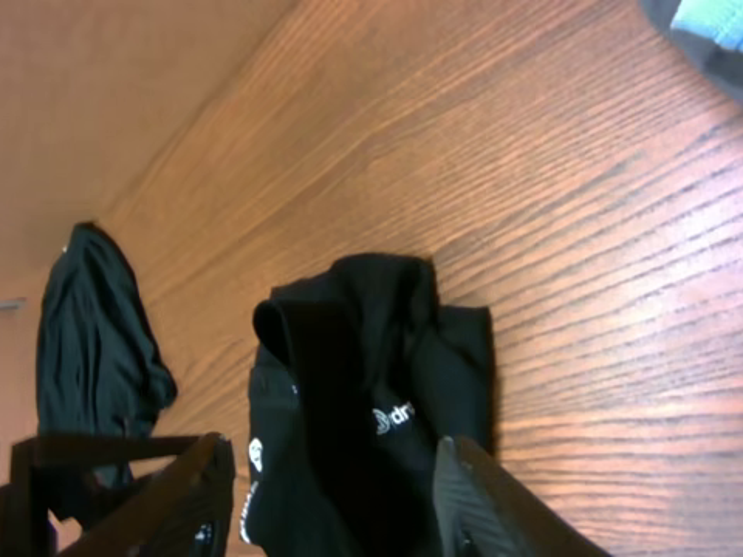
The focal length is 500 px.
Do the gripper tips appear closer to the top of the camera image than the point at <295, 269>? no
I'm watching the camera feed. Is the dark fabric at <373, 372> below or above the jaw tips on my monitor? above
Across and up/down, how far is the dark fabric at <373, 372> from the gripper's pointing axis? 2.4 cm to the right; 11.3 cm down
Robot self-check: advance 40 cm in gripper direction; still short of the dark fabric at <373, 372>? no
